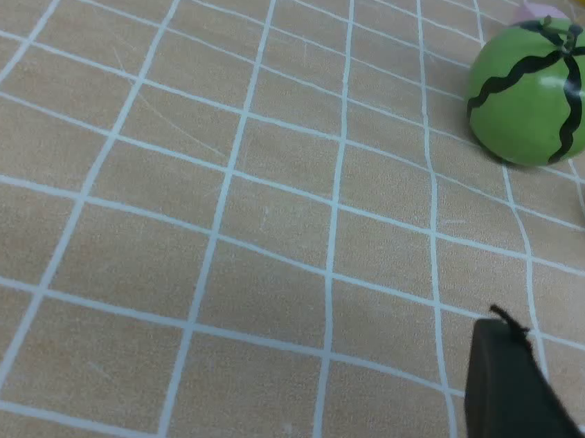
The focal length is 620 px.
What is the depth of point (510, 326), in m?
0.111
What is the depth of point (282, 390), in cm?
20.8
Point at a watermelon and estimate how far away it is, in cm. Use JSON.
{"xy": [541, 104], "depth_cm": 30.1}
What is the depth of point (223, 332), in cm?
21.3
